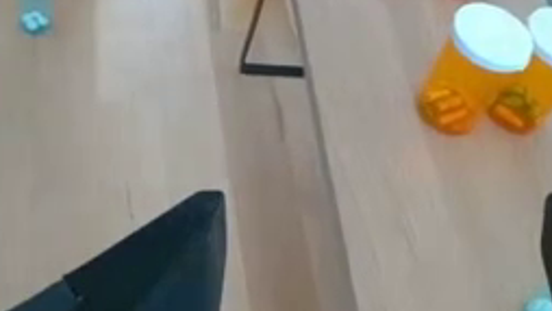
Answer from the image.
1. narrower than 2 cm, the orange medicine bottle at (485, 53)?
no
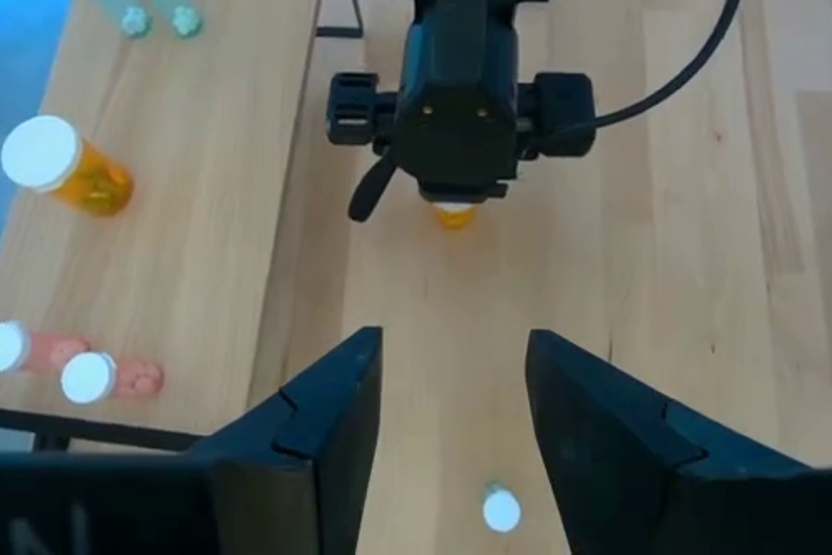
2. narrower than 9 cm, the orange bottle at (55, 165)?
yes
